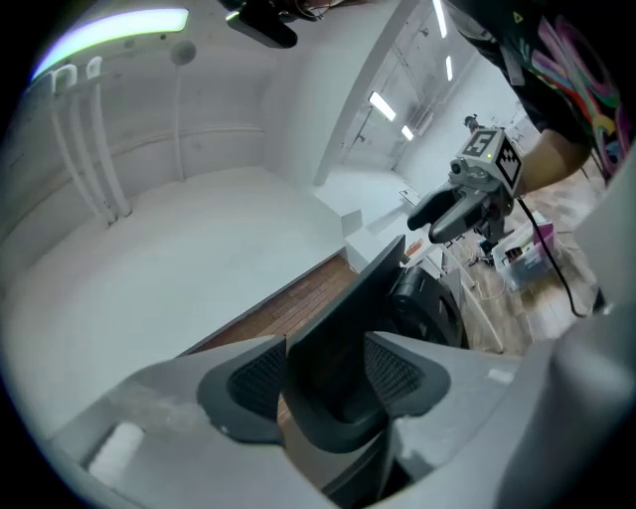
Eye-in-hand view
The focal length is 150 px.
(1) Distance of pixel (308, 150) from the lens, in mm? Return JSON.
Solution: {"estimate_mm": 1329}
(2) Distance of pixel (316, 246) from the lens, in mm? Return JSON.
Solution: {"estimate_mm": 1355}
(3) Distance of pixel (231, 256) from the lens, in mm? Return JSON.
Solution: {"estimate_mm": 984}
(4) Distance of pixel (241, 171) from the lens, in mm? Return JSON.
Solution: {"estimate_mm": 1596}
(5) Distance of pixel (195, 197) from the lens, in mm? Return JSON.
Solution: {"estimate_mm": 1123}
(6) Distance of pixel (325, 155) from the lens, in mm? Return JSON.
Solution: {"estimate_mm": 1290}
